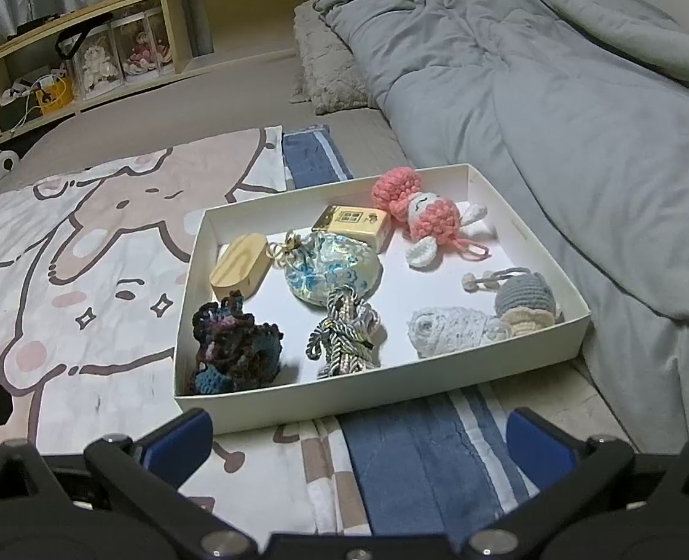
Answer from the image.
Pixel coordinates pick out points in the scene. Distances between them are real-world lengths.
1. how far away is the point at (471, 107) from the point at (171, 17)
distance from the point at (171, 17) to the point at (471, 107) is roughly 97 centimeters
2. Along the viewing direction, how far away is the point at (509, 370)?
The point at (509, 370) appears at a camera distance of 33 centimeters.
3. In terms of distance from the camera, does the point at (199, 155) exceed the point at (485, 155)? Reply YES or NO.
YES
